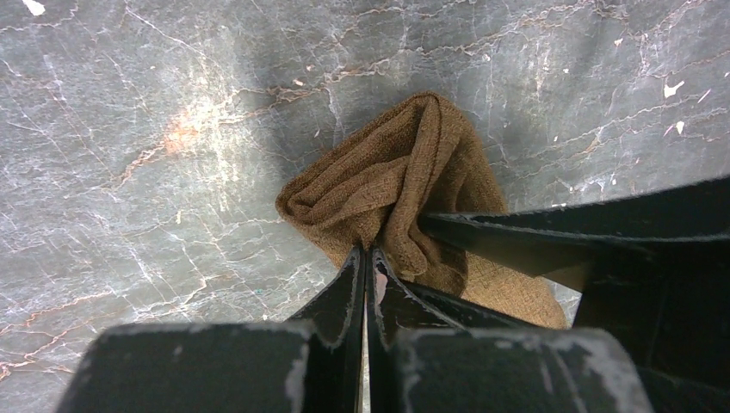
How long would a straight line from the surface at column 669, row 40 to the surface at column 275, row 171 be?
~19.1 cm
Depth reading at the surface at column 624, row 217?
The surface at column 624, row 217 sits about 11.3 cm away.
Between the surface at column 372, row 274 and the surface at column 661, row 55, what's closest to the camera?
the surface at column 372, row 274
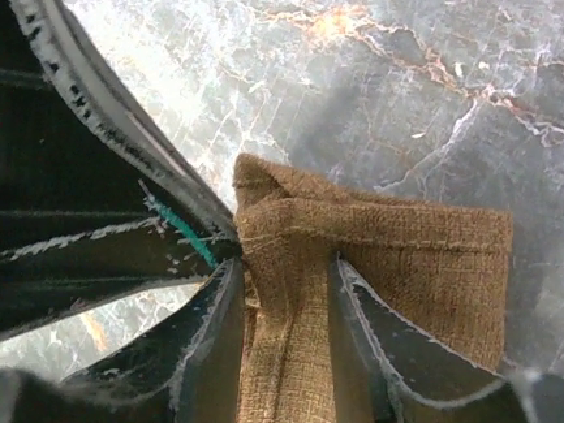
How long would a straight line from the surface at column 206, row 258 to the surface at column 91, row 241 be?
~3.2 cm
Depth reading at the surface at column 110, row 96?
The surface at column 110, row 96 sits about 10.4 cm away.
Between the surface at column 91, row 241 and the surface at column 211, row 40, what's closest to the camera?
the surface at column 91, row 241
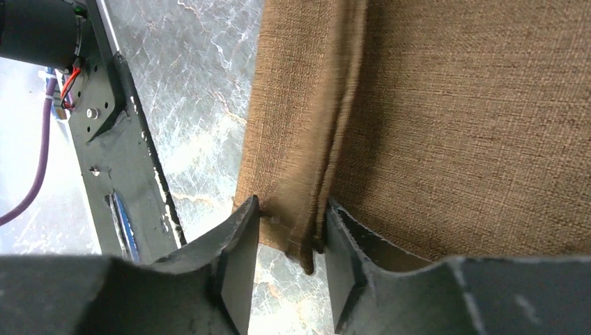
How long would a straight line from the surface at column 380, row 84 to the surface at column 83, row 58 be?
~28.5 cm
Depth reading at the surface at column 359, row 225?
The surface at column 359, row 225 sits about 10.5 cm away.
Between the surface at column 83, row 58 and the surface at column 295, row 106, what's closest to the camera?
the surface at column 295, row 106
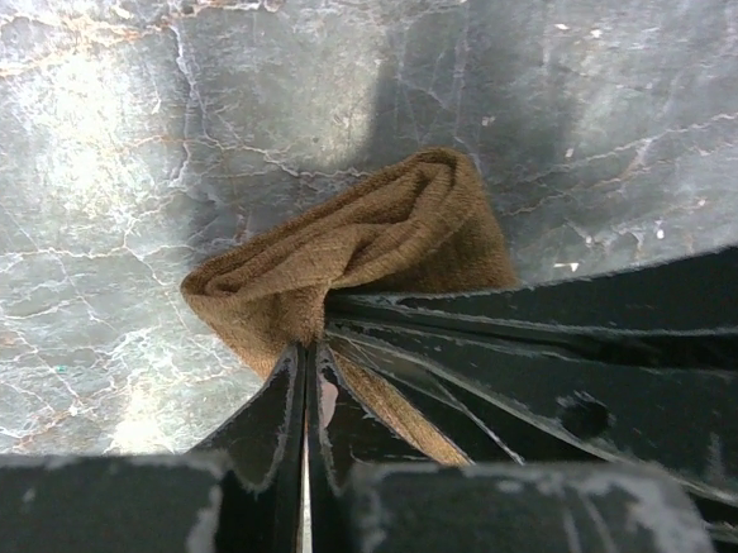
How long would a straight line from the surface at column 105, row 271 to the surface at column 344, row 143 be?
~7.6 cm
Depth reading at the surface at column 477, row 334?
The surface at column 477, row 334 sits about 13.1 cm away.
